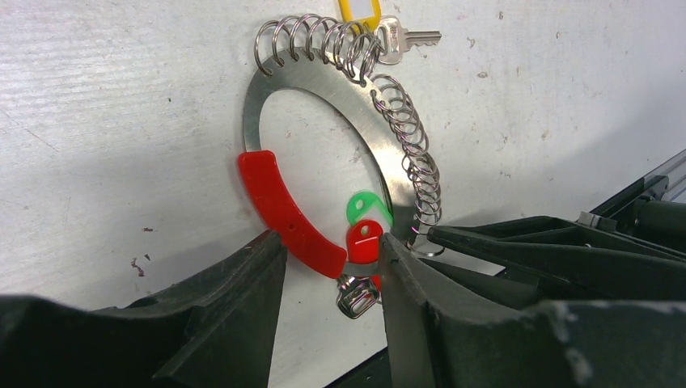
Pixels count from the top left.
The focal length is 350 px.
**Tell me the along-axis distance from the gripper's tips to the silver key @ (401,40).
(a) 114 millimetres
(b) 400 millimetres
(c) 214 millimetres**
(a) 114 millimetres

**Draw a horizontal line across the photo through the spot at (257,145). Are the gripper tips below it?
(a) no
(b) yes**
(b) yes

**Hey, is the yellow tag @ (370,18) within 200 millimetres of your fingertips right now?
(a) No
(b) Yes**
(b) Yes

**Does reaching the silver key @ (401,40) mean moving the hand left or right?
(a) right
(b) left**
(a) right

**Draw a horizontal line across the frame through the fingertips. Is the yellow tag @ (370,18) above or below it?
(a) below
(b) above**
(b) above

